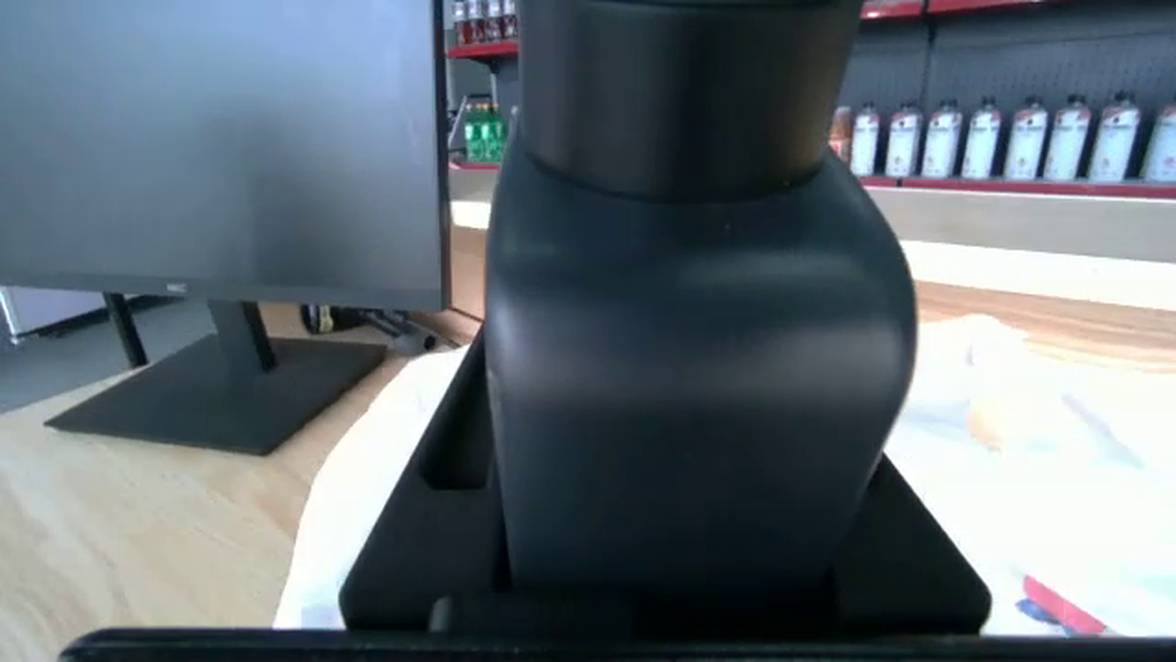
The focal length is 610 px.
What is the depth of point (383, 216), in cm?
49.8
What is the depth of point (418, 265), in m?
0.50
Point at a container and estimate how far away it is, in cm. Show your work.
Location: (1072, 118)
Edge pixels: (1059, 180), (1078, 96)
Span in the image = sqrt((1078 - 1059)^2 + (180 - 96)^2) = 86 px
True span: about 19.1 cm
Depth = focal length * true span / span in the image = 610 * 19.1 / 86 = 135.5 cm
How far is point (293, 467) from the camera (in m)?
0.47
